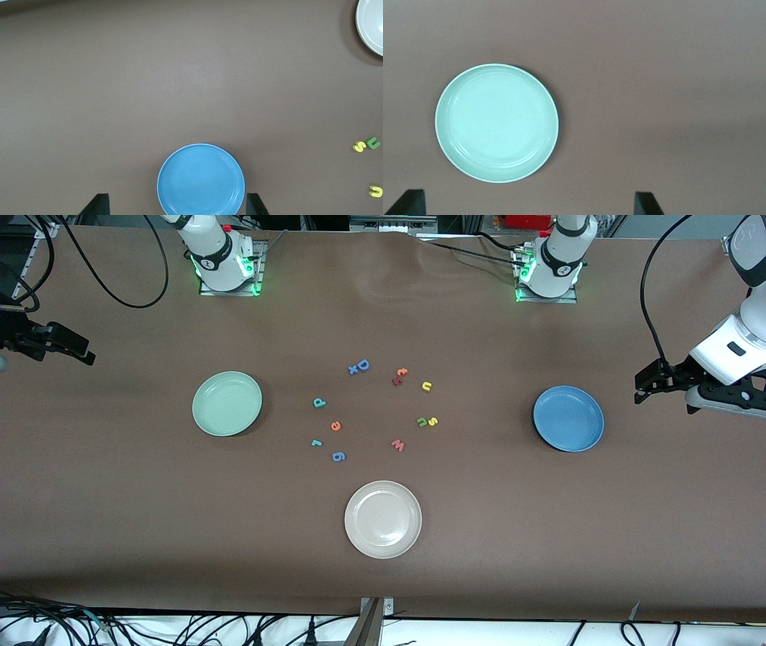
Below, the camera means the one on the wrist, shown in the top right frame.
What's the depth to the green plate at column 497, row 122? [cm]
roughly 59 centimeters

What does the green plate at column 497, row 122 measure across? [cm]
roughly 20 centimeters

